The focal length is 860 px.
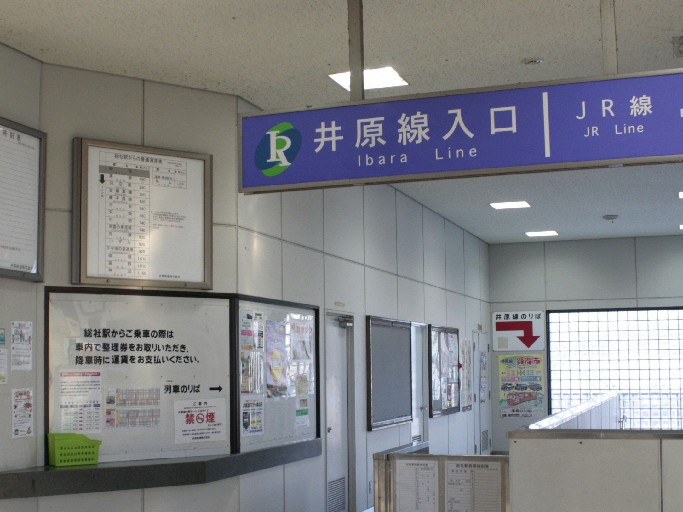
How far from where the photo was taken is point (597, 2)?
4.67 metres

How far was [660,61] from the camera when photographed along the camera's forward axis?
5.69 m

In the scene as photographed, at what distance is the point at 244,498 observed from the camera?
577 cm

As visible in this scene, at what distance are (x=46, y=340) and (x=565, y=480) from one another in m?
3.03

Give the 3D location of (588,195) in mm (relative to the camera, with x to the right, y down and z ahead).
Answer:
(2647, -650, 9523)

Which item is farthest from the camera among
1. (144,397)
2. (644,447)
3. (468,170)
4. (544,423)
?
(544,423)

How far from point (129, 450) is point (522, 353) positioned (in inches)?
353

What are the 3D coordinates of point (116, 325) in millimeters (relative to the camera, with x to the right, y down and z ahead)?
(-1409, 435, 5303)

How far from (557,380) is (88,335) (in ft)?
30.9

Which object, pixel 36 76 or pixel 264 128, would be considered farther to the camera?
pixel 36 76

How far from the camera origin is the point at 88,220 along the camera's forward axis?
5213 mm

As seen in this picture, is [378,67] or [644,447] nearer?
[644,447]

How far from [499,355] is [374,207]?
18.2 ft

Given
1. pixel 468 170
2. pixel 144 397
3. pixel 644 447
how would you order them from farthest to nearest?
pixel 144 397 > pixel 644 447 > pixel 468 170

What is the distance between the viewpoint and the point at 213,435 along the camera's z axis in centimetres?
562

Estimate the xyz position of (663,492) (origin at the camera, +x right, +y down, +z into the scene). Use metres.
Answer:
(1.60, 1.19, 4.40)

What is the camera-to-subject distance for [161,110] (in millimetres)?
5687

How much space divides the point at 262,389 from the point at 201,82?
2169 mm

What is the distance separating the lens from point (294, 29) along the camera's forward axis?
4.91 m

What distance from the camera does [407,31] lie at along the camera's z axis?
5.00 meters

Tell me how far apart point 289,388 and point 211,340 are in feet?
3.30

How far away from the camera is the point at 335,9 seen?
15.3 ft
